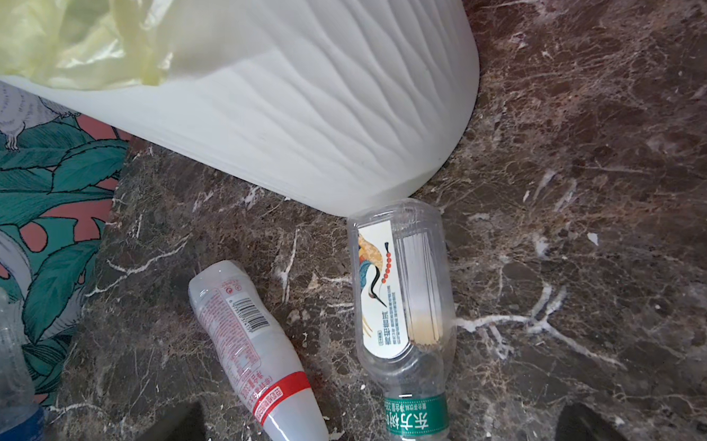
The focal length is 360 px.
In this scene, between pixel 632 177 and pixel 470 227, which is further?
pixel 470 227

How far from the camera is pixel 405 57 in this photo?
206 millimetres

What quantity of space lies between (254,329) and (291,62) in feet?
0.680

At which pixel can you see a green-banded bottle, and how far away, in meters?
[402, 309], 0.212 meters

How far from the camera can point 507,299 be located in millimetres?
235

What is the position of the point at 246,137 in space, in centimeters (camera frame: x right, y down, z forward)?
(-5.7, -4.2, 19.9)

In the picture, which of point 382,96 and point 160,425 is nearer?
point 160,425

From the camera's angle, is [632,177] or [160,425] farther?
[632,177]

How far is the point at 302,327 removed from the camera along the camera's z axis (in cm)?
33.3

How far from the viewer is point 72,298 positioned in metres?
0.657

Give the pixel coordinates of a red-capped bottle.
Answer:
(253, 348)

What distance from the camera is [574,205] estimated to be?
0.741 feet

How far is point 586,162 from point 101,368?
0.632 metres

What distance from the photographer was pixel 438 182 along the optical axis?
0.291 metres

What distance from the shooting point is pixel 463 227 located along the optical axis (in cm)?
26.8

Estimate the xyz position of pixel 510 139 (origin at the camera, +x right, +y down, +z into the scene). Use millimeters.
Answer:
(121, -57, 264)

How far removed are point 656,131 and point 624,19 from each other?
0.086 meters

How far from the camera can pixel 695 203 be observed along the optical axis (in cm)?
18.9

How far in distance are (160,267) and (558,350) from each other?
49.2cm
